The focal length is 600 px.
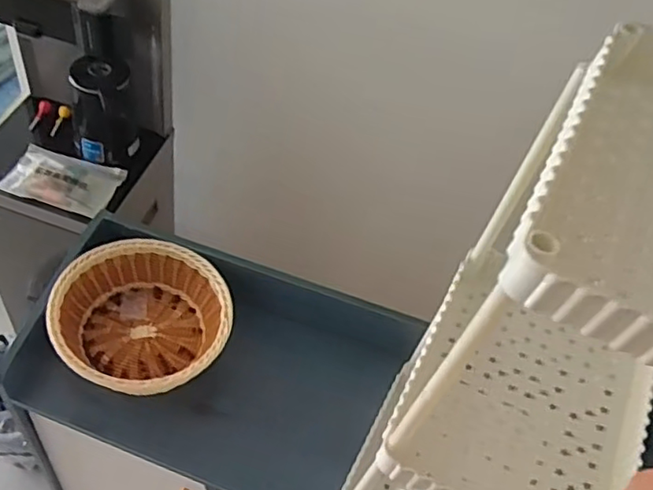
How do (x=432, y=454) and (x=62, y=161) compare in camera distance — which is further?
(x=62, y=161)

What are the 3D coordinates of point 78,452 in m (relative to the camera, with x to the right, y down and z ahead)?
(-0.514, 0.428, 1.140)

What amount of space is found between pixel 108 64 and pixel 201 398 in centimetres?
65.1

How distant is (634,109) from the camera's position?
521 mm

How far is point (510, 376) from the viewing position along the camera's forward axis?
2.051 feet

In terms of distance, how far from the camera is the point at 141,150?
3.979ft

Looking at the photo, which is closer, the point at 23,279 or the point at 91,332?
the point at 91,332

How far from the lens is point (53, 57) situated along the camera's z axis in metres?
1.270

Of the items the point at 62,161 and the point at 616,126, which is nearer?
the point at 616,126

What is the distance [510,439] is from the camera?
570 millimetres

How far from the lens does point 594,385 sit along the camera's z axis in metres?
0.644

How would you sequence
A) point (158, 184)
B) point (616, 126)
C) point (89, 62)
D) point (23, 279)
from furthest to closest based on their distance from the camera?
point (23, 279) > point (158, 184) > point (89, 62) > point (616, 126)

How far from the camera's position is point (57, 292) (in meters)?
0.766

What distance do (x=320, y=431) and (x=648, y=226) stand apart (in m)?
0.527

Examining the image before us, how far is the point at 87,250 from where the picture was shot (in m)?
0.828

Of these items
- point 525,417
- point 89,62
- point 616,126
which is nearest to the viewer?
point 616,126

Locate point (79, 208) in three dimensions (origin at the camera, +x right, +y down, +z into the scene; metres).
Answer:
(-0.452, -0.067, 1.057)

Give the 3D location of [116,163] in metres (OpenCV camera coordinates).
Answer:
(-0.415, -0.158, 1.159)

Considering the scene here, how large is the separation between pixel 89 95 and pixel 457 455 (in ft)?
2.993

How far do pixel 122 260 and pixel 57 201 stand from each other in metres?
0.298

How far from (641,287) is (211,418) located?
0.601 meters

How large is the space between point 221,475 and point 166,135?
2.464ft

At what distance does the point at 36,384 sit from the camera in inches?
29.85
